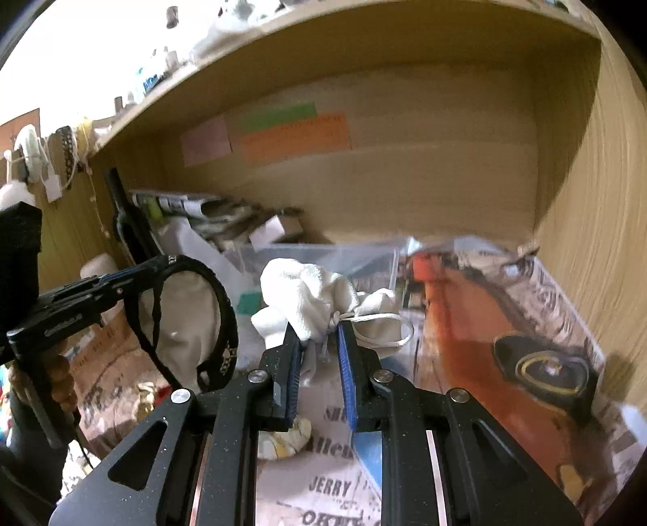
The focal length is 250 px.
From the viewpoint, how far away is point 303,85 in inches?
12.76

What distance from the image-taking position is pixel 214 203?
418mm

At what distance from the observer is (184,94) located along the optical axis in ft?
0.723

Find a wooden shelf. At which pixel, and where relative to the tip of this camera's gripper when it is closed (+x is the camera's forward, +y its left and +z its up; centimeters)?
(404, 194), offset (23.9, -13.9, 15.2)

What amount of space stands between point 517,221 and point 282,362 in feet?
1.383

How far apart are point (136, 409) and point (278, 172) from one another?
1.399 feet

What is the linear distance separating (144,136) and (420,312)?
1.819 feet

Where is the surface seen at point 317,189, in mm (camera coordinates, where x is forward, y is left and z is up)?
(417, 0, 135)

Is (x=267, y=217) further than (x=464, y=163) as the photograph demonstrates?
Yes

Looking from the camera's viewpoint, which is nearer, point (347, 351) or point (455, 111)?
point (347, 351)

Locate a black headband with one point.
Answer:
[226, 319]

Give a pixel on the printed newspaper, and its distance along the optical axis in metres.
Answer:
[506, 323], 0.233 metres

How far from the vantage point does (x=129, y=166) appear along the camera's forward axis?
40.5 centimetres

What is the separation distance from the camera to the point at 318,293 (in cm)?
12.0

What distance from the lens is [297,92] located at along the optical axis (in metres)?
0.335

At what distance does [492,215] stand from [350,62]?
314mm

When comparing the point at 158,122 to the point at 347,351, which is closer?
the point at 347,351

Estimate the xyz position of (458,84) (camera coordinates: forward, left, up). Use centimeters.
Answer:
(24.3, -20.4, 26.4)

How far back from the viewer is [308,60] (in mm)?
219

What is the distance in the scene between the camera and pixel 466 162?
30.2 cm
